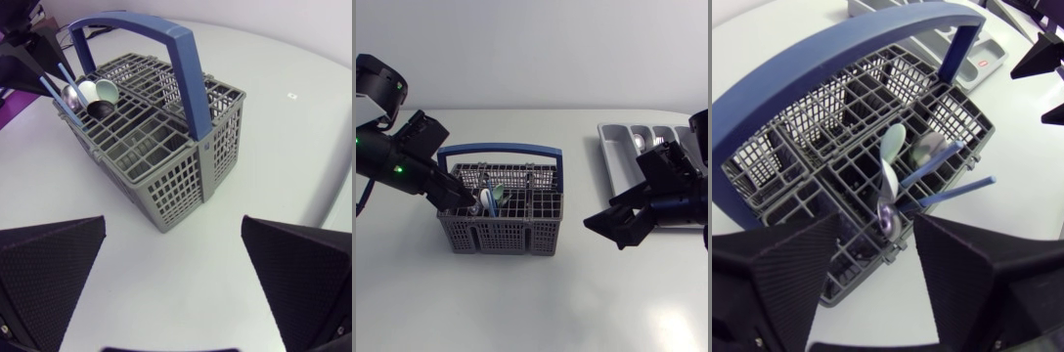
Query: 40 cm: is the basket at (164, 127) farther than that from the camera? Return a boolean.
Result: false
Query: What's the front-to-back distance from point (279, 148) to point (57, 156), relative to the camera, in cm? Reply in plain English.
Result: Point (57, 156) sits deeper in the scene than point (279, 148), by 6.8 cm.
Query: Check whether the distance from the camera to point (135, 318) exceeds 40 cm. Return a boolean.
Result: false
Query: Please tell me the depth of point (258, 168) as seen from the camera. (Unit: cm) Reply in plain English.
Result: In camera coordinates, point (258, 168) has a depth of 29.6 cm.
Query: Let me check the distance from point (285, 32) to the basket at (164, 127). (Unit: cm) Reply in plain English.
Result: Point (285, 32) and the basket at (164, 127) sit about 58.9 cm from each other.
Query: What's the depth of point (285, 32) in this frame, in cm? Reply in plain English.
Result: From where the picture was taken, point (285, 32) is about 50.0 cm away.
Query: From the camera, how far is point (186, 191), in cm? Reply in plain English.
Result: Relative to the camera, point (186, 191) sits at a depth of 22.7 cm.
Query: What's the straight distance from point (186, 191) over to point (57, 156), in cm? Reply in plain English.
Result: As the crow flies, point (186, 191) to point (57, 156) is 28.5 cm.
